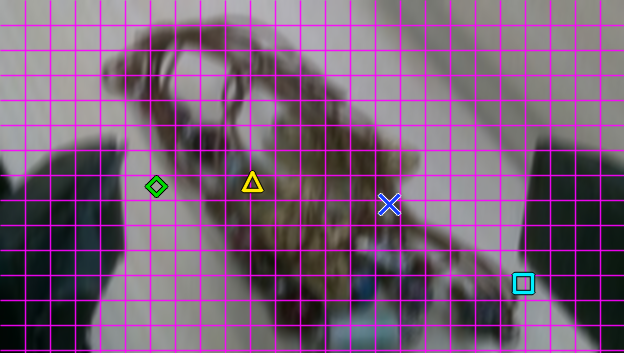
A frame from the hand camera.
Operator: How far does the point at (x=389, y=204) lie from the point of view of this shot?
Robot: 13.8 cm
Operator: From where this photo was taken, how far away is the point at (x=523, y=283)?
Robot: 13.8 cm
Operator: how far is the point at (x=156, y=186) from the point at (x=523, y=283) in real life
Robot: 9.2 cm
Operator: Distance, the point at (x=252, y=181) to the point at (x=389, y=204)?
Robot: 3.4 cm
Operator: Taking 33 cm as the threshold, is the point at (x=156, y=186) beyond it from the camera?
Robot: no
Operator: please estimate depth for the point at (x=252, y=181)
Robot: 13.3 cm
